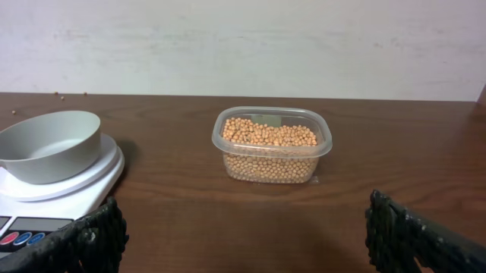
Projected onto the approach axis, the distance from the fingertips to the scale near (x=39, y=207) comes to 15.1 cm.
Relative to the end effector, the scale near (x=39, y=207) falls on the left.
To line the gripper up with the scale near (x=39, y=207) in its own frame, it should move 23.6 cm to the left and 12.5 cm down.
